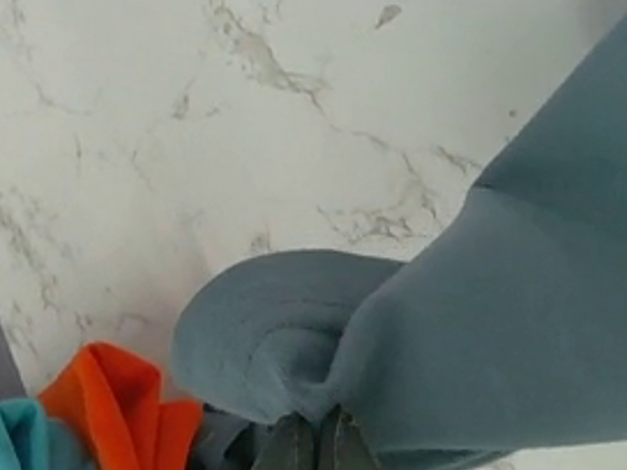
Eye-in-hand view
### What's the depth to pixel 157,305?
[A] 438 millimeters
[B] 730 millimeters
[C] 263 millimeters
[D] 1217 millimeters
A

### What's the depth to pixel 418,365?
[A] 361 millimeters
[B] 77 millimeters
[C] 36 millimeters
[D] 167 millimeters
D

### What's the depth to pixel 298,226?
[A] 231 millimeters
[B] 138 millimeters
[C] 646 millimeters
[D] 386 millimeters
D

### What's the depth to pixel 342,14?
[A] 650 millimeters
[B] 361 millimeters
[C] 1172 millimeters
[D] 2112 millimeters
B

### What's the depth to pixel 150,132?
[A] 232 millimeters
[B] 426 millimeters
B

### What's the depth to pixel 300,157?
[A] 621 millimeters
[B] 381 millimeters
B

